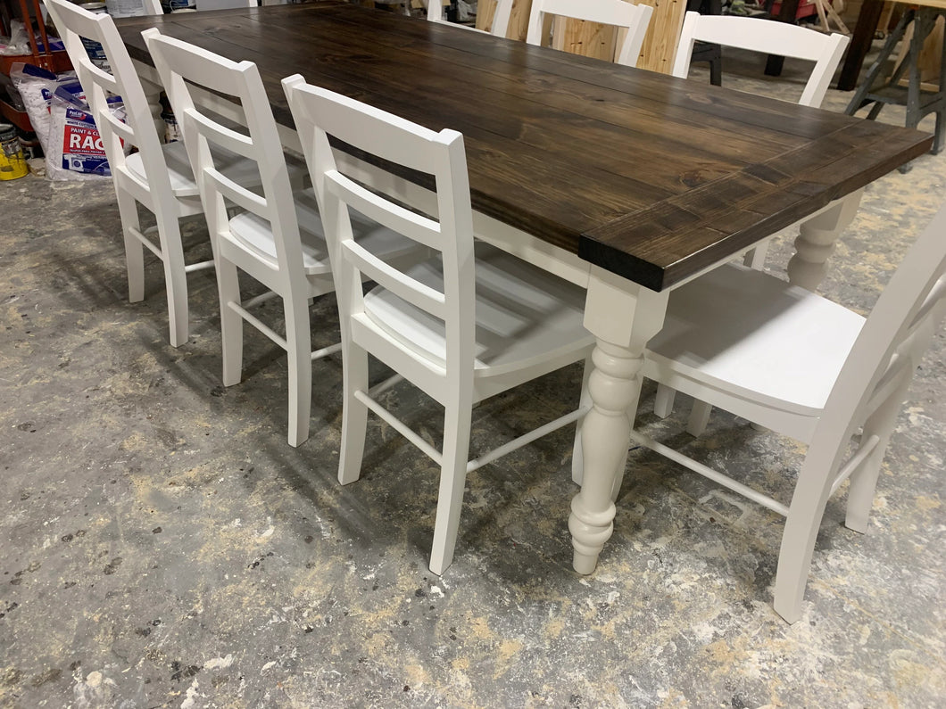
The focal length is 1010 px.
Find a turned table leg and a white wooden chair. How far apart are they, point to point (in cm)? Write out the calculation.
Turned table leg: pixel (609, 403), depth ≈ 188.1 cm
White wooden chair: pixel (435, 298), depth ≈ 184.2 cm
Offset in the image plane ≈ 37.6 cm
Depth offset = 188.1 - 184.2 = 3.9 cm
Total distance = √(offset in the image plane² + depth offset²) = √(37.6² + 3.9²) = 37.8 cm
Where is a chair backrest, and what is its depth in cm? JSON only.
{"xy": [391, 214], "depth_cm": 181.7}
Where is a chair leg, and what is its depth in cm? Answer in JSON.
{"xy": [452, 484], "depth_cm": 204.4}
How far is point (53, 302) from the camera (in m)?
3.046
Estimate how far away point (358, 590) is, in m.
2.116
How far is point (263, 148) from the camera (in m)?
2.071
